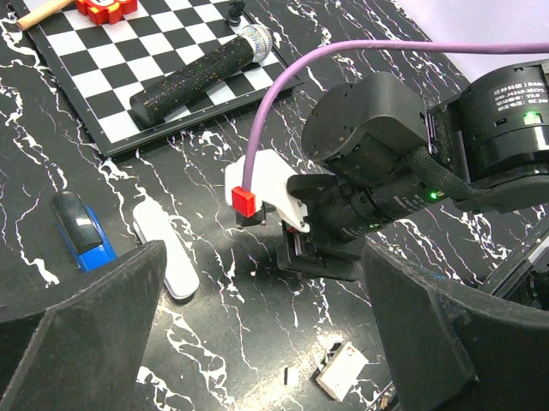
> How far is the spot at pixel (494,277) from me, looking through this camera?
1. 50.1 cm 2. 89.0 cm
1.
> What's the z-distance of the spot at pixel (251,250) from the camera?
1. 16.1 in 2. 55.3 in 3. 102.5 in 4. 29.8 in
1.
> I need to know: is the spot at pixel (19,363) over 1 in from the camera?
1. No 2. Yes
2.
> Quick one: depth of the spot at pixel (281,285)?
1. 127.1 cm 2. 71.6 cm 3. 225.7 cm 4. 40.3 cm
4.
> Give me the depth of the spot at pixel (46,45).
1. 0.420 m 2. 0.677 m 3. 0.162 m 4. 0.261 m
1.
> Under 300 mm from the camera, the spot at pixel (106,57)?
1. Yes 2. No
2.
